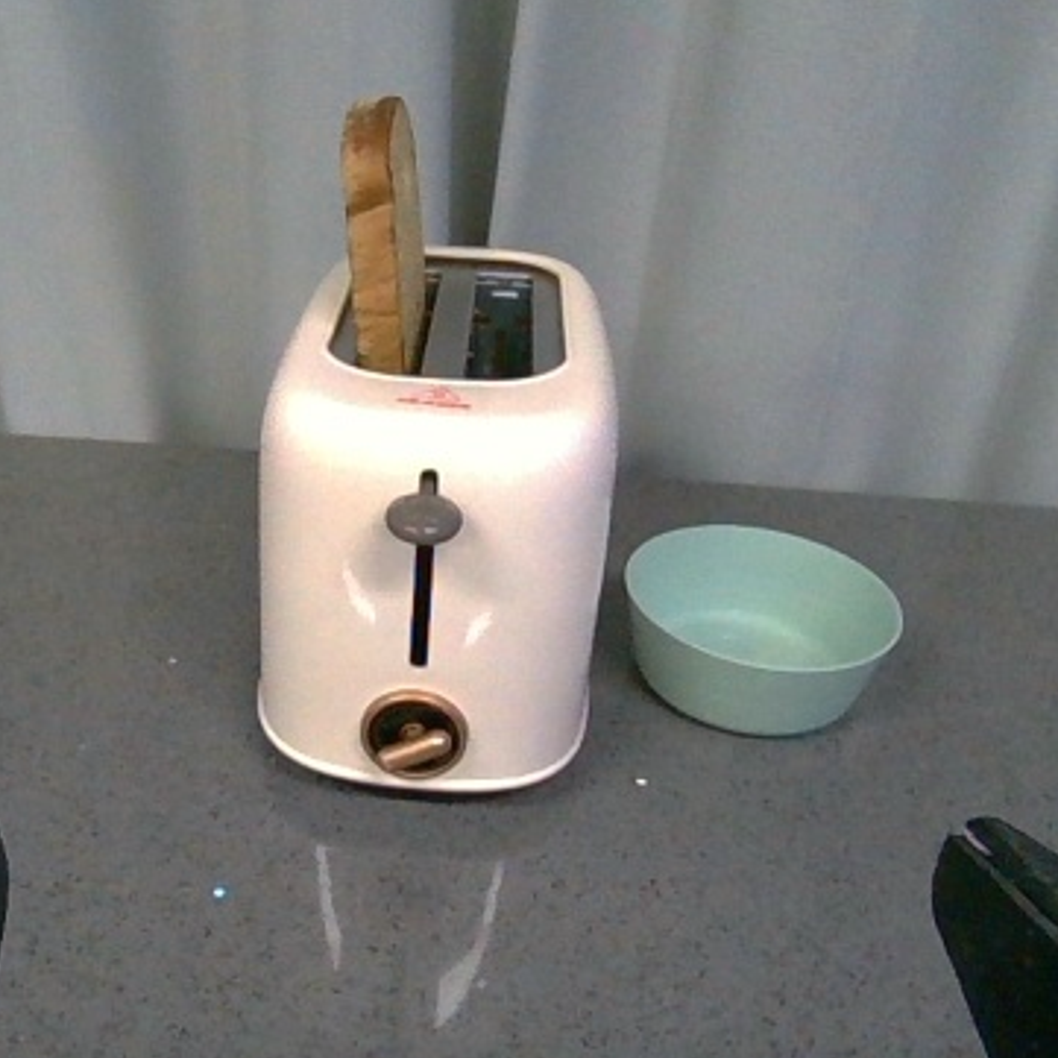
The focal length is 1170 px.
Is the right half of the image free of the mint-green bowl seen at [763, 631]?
No.

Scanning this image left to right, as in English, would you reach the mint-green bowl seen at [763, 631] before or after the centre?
After.

